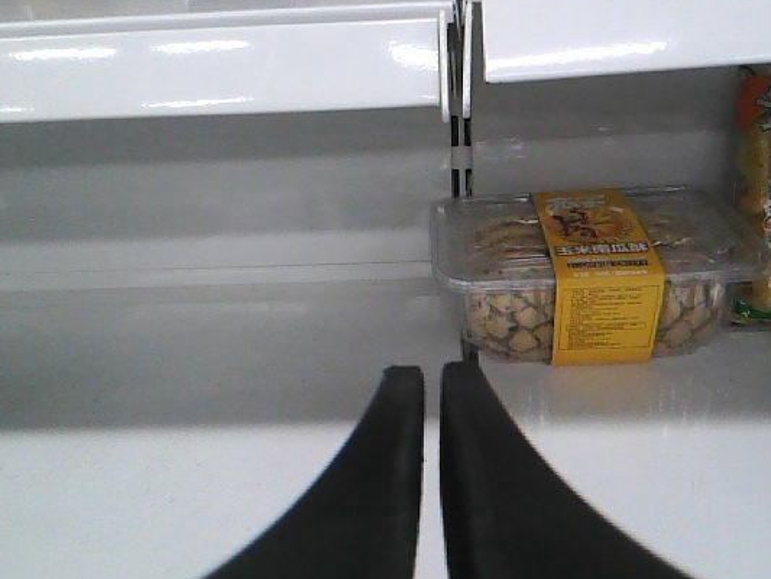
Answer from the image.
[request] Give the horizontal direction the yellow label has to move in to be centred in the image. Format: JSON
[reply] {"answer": "left"}
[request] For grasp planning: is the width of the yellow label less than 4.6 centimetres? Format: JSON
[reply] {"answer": false}
